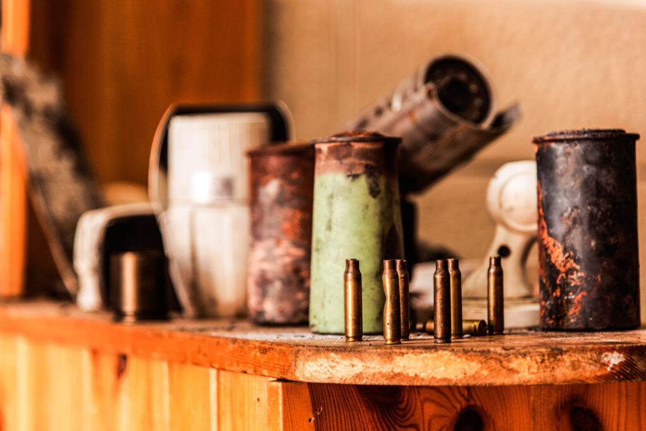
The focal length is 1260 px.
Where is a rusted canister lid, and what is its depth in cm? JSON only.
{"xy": [585, 136], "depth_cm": 73.5}
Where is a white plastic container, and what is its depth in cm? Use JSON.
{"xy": [209, 199], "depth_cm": 92.1}
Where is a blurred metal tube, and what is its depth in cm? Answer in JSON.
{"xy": [438, 118], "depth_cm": 84.9}
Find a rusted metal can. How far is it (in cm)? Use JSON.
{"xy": [588, 231], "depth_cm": 73.3}
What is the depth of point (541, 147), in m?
0.753
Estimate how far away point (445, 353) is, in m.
0.643
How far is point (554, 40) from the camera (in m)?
1.160
